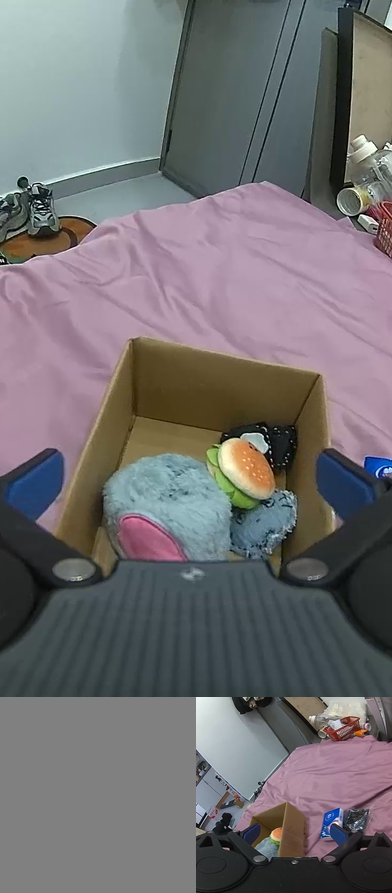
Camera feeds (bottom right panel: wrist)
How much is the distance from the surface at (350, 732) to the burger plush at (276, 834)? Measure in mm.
My estimate is 601 mm.
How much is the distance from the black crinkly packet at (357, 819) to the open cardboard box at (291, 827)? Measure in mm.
My estimate is 153 mm.
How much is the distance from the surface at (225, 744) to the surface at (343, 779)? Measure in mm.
My estimate is 1396 mm.
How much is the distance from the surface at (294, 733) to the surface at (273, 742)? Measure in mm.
My estimate is 384 mm.
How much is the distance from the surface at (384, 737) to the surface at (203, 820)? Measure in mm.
My estimate is 3624 mm.
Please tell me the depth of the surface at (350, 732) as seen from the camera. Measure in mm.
Looks like 522 mm.
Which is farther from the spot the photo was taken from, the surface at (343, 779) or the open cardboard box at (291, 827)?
Looks like the surface at (343, 779).
